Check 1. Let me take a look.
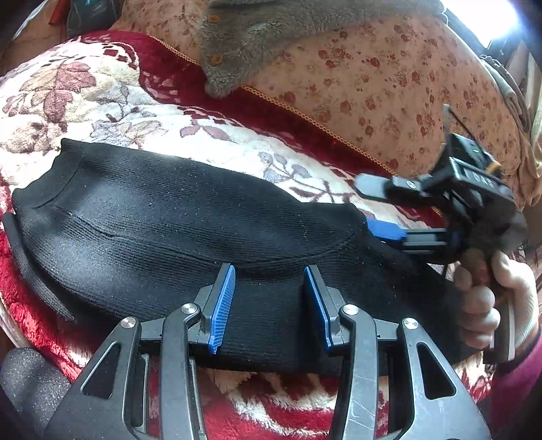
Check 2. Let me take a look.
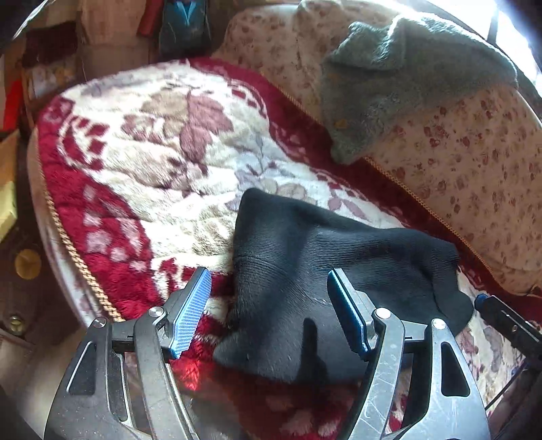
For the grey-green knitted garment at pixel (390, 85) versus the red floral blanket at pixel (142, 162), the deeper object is the grey-green knitted garment.
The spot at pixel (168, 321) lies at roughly 0.070 m from the camera.
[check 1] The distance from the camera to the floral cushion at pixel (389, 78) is 0.318 m.
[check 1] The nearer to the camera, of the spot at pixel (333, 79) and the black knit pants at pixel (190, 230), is the black knit pants at pixel (190, 230).
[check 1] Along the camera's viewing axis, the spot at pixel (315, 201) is 0.227 m out.
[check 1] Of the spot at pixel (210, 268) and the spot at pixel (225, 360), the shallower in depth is the spot at pixel (225, 360).
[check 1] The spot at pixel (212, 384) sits 0.096 m from the camera.
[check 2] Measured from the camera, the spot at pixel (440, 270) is 0.160 m away.
